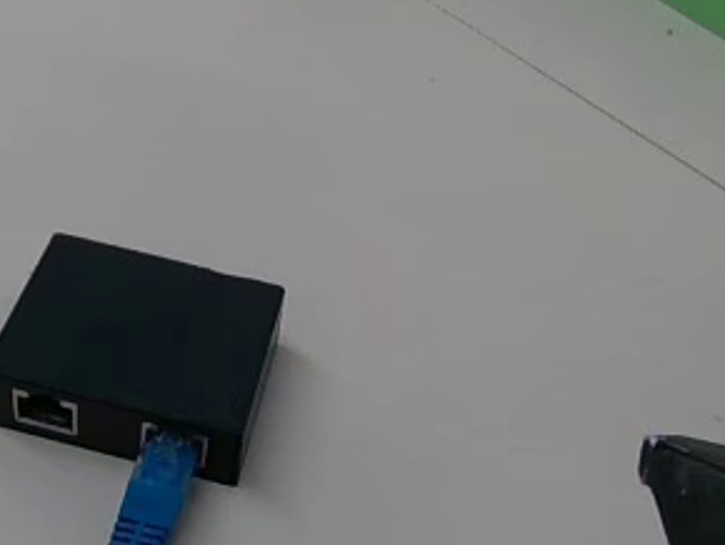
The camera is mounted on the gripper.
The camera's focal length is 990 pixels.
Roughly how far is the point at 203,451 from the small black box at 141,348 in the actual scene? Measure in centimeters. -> 2.6 centimeters or so.
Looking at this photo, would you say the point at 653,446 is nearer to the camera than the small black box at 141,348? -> Yes
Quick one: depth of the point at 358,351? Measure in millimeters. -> It's about 235 millimeters away.
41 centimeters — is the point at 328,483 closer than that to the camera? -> Yes
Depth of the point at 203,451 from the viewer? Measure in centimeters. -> About 19.2 centimeters.
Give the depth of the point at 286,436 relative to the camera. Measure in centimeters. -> About 21.1 centimeters.
